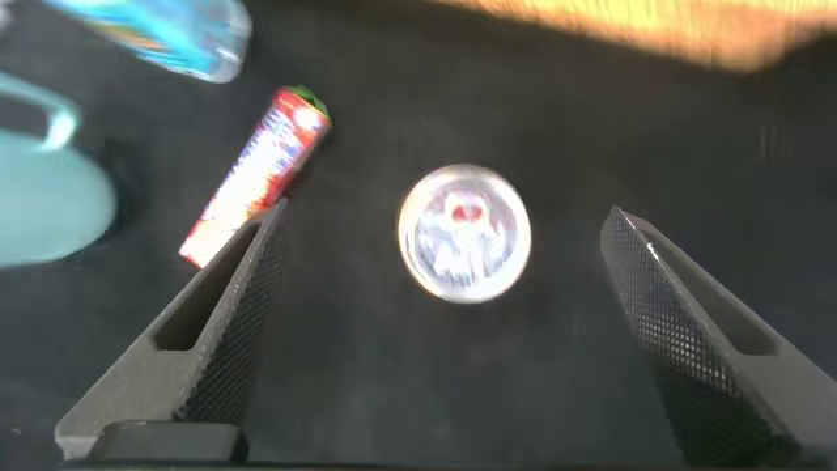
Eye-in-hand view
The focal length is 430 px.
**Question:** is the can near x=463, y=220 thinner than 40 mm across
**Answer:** no

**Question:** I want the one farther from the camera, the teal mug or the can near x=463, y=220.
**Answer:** My answer is the teal mug.

